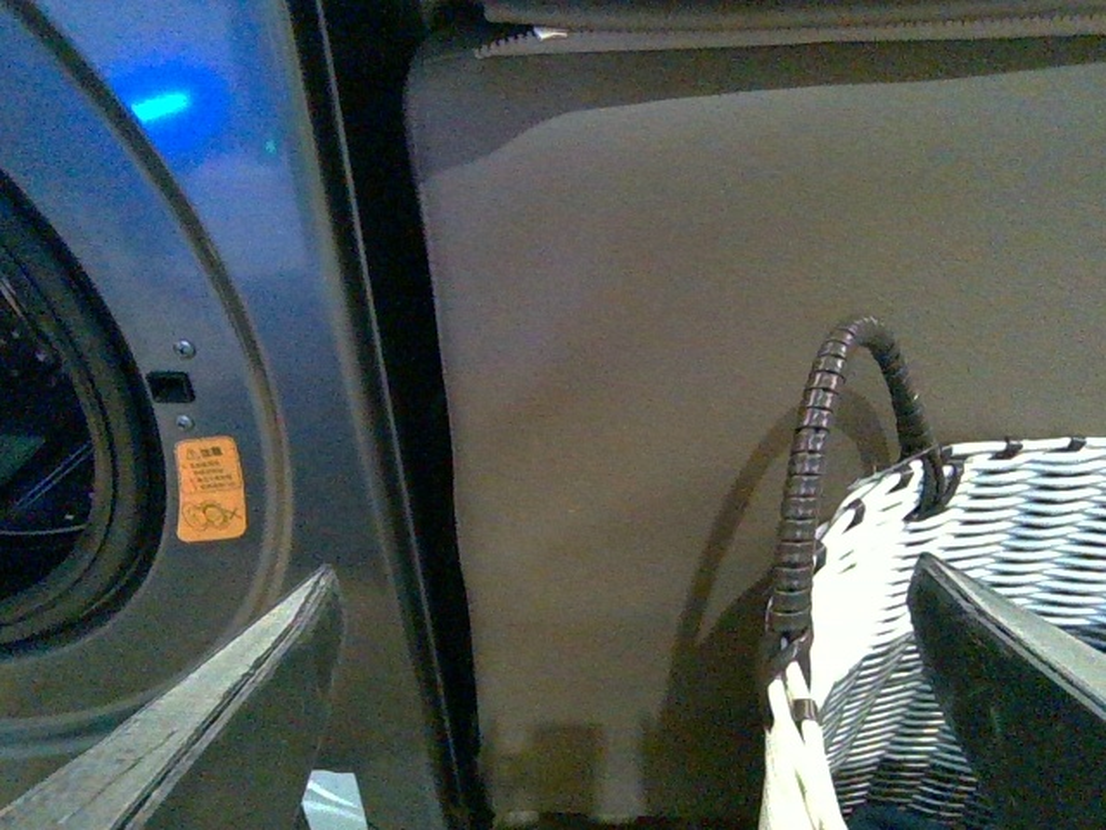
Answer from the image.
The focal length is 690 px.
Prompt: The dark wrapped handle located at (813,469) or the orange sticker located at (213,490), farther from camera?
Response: the orange sticker

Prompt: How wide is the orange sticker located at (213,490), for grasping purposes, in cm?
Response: 3.3 cm

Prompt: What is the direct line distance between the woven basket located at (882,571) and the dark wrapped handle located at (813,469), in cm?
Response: 13.0 cm

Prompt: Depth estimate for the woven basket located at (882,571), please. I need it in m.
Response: 0.292 m

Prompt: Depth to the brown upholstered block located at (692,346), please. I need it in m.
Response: 0.298 m

